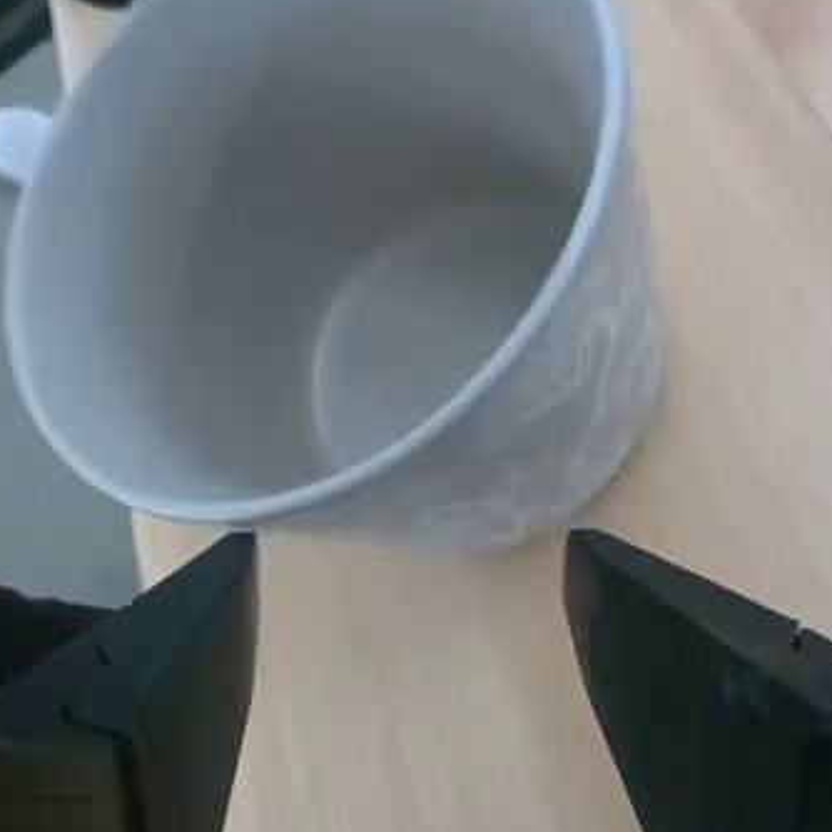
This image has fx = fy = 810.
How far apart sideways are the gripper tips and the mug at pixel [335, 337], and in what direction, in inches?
Left by 0.4 inches

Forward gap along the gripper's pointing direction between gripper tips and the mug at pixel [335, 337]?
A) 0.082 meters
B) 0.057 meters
A

